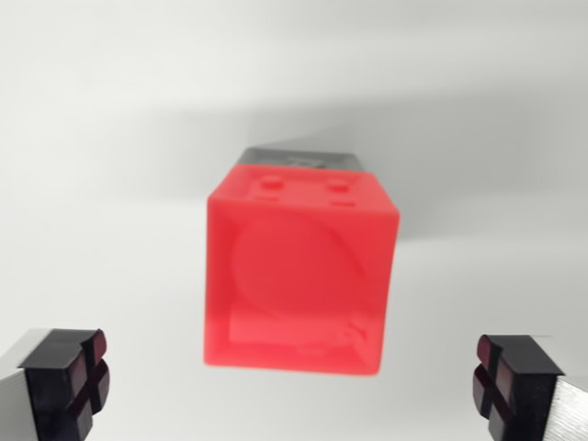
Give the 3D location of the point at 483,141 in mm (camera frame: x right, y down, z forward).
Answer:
(90, -39, 231)

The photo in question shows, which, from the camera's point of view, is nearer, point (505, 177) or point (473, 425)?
point (505, 177)

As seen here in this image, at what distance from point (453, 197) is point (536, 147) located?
4.6 centimetres

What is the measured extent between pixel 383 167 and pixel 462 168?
0.040 metres

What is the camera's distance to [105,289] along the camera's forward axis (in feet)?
0.854

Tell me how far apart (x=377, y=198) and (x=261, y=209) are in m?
0.040

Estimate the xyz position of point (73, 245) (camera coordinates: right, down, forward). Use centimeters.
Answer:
(-12.3, 1.3, 25.4)

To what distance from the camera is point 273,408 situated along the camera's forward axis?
10.98 inches

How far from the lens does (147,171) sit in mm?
241

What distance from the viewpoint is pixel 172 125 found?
23.4cm

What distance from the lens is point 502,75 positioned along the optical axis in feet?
0.731

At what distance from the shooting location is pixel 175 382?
276 mm

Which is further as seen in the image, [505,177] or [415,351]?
[415,351]

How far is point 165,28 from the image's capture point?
22.1 cm

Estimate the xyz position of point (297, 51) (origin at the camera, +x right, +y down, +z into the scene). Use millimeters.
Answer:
(-2, -81, 222)

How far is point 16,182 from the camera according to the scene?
0.802ft

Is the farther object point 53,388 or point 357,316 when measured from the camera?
point 357,316

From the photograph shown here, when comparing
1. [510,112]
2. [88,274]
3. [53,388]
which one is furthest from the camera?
[88,274]

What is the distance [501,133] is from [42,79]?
226 mm

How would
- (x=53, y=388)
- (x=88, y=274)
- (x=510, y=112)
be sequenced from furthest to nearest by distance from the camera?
1. (x=88, y=274)
2. (x=510, y=112)
3. (x=53, y=388)

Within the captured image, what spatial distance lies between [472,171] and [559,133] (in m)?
0.044

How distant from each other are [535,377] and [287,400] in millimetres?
209

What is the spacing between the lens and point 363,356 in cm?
14.4
